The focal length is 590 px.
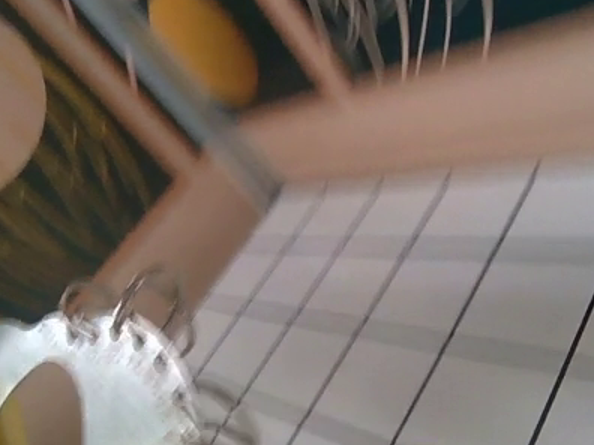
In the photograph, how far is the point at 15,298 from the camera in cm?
73.0

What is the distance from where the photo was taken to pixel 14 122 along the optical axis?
29.17 inches

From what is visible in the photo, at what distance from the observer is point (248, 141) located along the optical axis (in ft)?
2.969

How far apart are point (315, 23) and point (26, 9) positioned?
1.256ft

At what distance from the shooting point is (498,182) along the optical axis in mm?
587

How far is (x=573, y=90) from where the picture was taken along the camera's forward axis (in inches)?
20.68

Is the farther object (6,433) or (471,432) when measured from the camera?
(471,432)

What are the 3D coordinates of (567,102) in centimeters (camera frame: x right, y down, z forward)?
(24.0, -10.6, 53.7)

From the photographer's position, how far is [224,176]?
92.0 centimetres

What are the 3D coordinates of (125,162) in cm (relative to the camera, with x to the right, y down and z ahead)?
(-23.9, -8.3, 82.6)

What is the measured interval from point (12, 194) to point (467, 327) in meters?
0.572

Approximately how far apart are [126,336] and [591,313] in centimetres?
36.9

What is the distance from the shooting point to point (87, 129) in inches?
31.33

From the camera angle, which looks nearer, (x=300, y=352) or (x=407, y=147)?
(x=300, y=352)

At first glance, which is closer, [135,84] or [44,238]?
[44,238]

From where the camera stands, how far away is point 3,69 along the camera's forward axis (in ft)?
2.416

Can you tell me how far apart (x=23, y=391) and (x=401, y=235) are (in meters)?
0.486

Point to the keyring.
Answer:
(125, 384)
